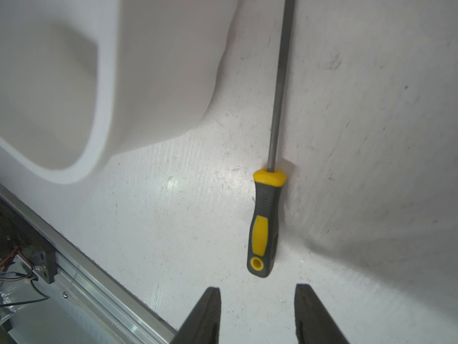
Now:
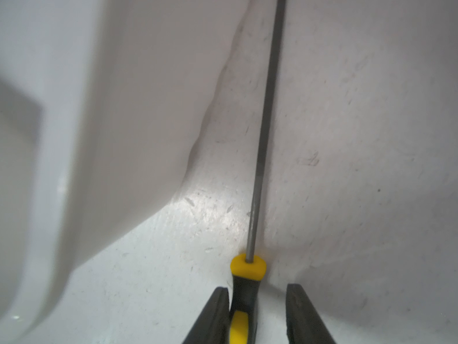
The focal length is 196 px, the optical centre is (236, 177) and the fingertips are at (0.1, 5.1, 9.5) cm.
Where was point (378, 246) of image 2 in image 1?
[403, 151]
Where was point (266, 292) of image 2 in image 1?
[287, 205]
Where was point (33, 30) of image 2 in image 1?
out of view
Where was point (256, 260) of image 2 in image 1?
[277, 171]
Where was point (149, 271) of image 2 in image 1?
[188, 190]
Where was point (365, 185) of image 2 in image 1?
[390, 83]
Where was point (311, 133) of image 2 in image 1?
[333, 32]
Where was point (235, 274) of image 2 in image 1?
[258, 181]
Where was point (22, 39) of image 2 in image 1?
out of view
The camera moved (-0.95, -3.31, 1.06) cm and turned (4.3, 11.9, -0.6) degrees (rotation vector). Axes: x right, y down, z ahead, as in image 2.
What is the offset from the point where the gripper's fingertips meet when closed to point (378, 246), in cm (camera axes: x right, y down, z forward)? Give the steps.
In image 1: (403, 151)
Lens distortion: small, but non-square pixels can throw off triangulation
Depth ~ 8.8 cm
Right of the camera ~ 6.4 cm
Down from the camera ~ 2.9 cm
Offset = (right, down, depth) - fingertips = (6.4, 2.9, 8.8) - (0.1, 5.1, 9.5) = (6.3, -2.2, -0.7) cm
Would closing now pinch that exact spot? no
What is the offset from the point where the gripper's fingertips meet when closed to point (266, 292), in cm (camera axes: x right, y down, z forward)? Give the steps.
In image 1: (287, 205)
Lens distortion: small, but non-square pixels can throw off triangulation
Depth ~ 10.4 cm
Right of the camera ~ 1.6 cm
Down from the camera ~ 5.7 cm
Offset = (right, down, depth) - fingertips = (1.6, 5.7, 10.4) - (0.1, 5.1, 9.5) = (1.5, 0.6, 0.9) cm
Would closing now pinch that exact spot? maybe
